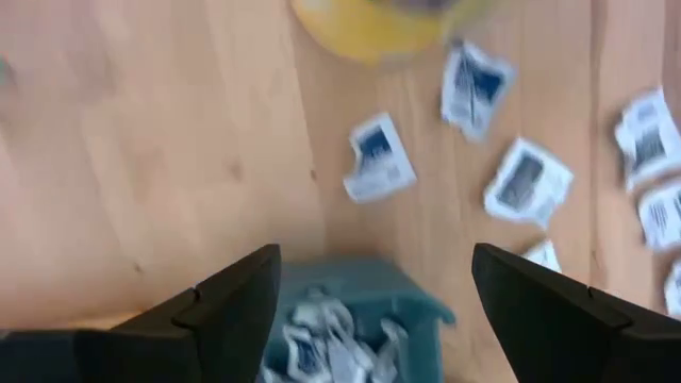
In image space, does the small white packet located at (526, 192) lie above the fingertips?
yes

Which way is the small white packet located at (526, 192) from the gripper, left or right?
right

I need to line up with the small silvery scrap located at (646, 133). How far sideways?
right: 19.0 centimetres

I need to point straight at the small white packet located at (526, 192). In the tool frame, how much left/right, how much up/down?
right: 11.2 centimetres, then down: 2.1 centimetres

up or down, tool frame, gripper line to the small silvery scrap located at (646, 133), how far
up: 1.7 centimetres

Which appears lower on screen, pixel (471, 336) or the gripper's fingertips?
pixel (471, 336)

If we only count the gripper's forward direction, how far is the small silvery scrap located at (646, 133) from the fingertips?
13.0 centimetres

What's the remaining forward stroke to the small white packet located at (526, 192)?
12.0 centimetres

